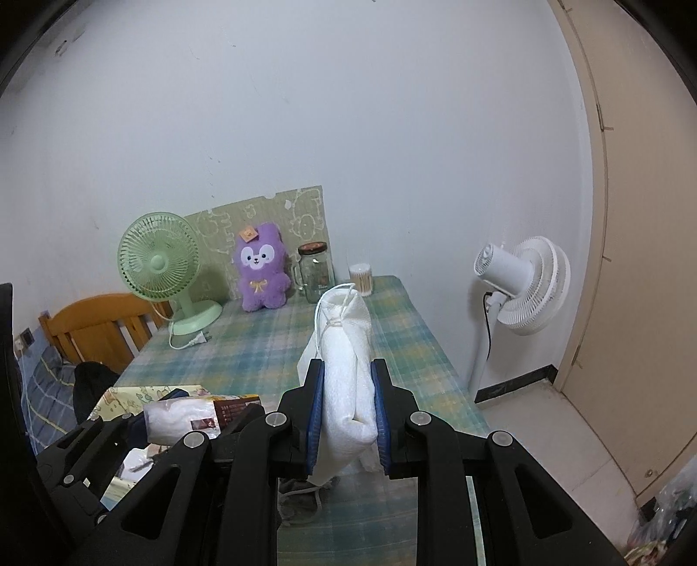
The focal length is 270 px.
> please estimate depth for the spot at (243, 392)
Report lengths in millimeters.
approx. 402 millimeters
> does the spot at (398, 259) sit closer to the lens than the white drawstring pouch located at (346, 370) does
no
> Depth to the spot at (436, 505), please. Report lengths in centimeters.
approx. 4.5 centimeters
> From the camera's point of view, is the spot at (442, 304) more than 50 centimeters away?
yes
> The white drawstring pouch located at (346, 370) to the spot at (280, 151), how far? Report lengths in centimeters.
approx. 67.3 centimeters
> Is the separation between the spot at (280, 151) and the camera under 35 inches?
yes
